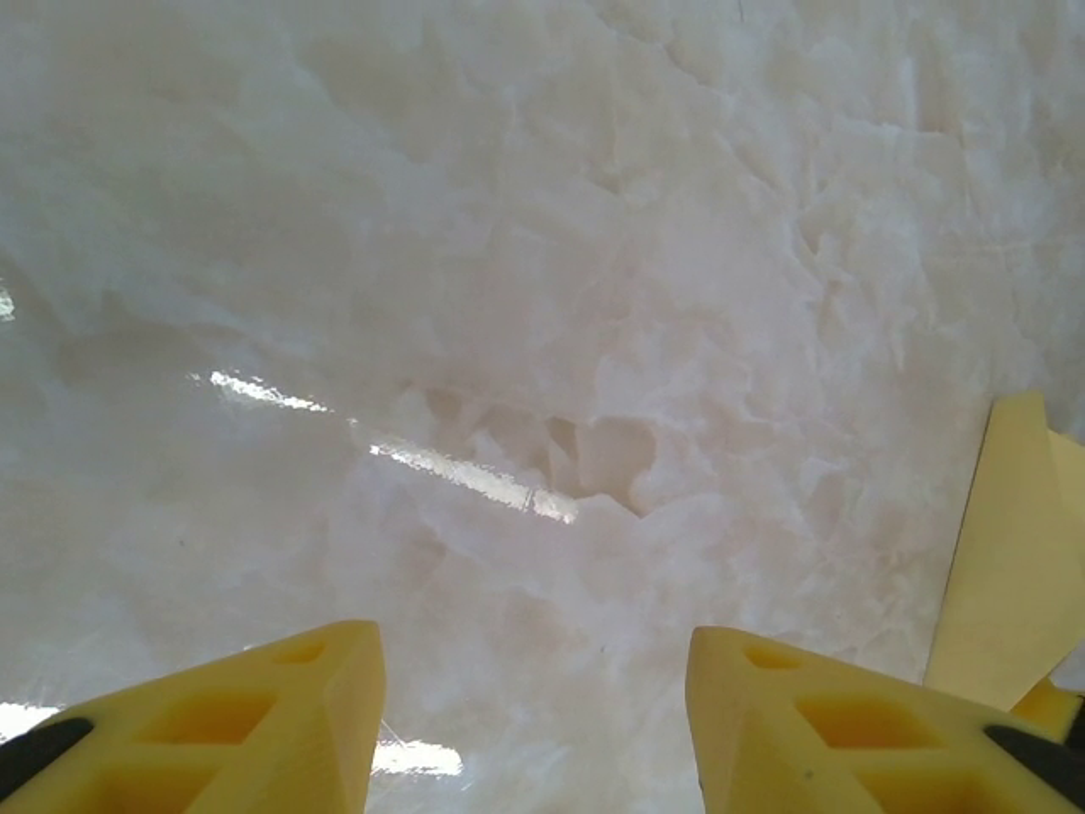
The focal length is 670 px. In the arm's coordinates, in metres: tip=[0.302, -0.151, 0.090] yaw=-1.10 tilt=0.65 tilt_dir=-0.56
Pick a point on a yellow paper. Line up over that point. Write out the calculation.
Yellow paper: pixel (1018, 560)
Where the gripper would land: (358, 518)
Error right in the image ~ 0.274 m
Error up in the image ~ -0.053 m
Image right, in the arm's axes = (cos(yaw), sin(yaw)) = (cos(-1.10), sin(-1.10)) = (0.454, -0.891)
Image up, in the arm's axes = (-sin(yaw), cos(yaw)) = (0.891, 0.454)
Move = error right * image right + error up * image up = 0.274 * (0.454, -0.891) + (-0.053) * (0.891, 0.454) = (0.077, -0.268) m
Goal = tip + move = (0.302, -0.151) + (0.077, -0.268) = (0.379, -0.419) m
Distance to move = sqrt(0.077**2 + (-0.268)**2) = 0.279 m
Lined up already (within 0.02 m)? 0.279 >= 0.02, so no
